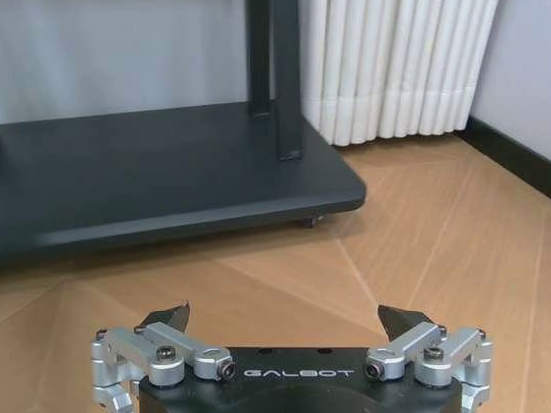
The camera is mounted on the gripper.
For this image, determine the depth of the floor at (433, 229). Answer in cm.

I'd say 65.7 cm.

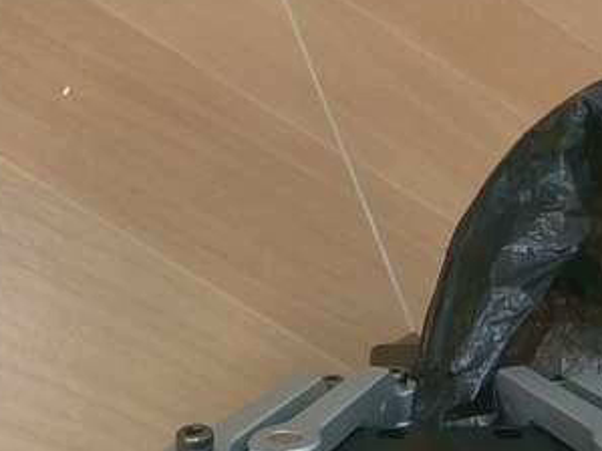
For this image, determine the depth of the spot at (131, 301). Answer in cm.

I'd say 46.1 cm.

